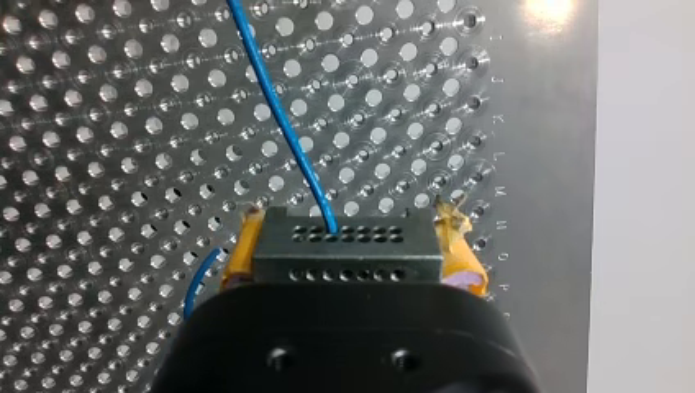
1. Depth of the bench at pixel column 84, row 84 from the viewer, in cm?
Around 29.2cm.
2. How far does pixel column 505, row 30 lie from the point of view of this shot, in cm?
It's 27.1cm away.
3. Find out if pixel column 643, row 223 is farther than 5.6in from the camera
yes
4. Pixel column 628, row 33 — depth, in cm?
Pixel column 628, row 33 sits about 28.2cm away.
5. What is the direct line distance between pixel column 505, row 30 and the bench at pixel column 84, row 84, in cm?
My estimate is 24.3cm.
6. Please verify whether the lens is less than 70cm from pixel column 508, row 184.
yes
